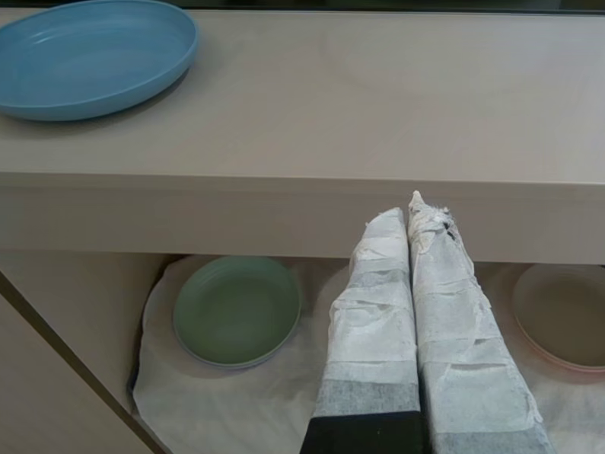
Query: What's the camera's distance to the beige pink-edged plate at x=578, y=314?
Result: 67.1 cm
Query: Tell me the distance from the camera to the green plate at x=236, y=309.
Result: 77.5 cm
Query: Estimate the distance from the camera to the light-blue plate at x=78, y=55.
Result: 48.0 cm
Query: Find the distance between the light-blue plate at x=78, y=55 and the rumpled white cloth at x=236, y=414.
Result: 49.6 cm
Query: Looking at this photo, is the spot at x=561, y=58 or the rumpled white cloth at x=236, y=414 farther from where the picture was taken?
Result: the rumpled white cloth at x=236, y=414
Query: what is distance of the spot at x=33, y=208 to the camera
Result: 39.7 cm
Query: please estimate depth for the spot at x=273, y=378
Result: 70.0 cm
